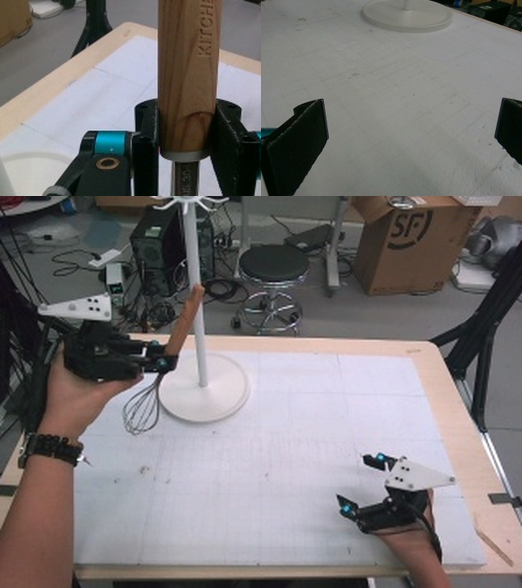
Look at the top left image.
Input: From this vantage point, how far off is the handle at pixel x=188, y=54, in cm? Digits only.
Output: 7.9
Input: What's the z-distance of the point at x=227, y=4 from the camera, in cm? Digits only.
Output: 273.2
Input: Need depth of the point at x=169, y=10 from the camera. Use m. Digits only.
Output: 0.081
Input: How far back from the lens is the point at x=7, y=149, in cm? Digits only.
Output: 41.5
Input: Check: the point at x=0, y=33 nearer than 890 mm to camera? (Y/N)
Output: N
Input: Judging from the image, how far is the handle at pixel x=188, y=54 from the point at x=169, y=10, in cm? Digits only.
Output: 1.5
